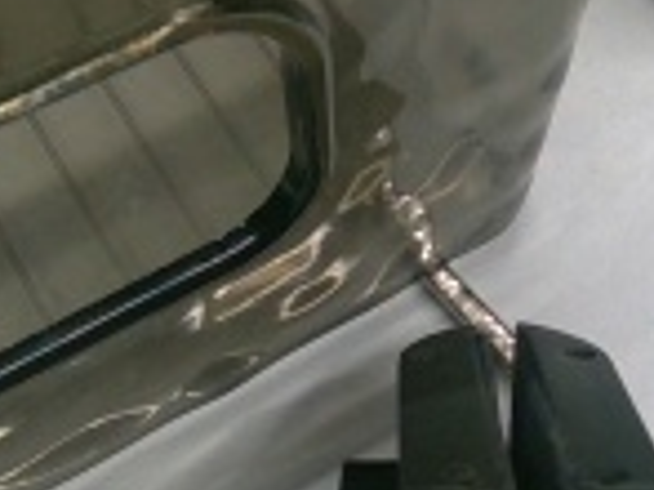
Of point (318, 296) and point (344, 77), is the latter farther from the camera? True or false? false
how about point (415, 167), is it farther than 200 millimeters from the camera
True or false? false
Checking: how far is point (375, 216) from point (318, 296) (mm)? 13 millimeters
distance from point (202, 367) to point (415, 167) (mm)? 32 millimeters
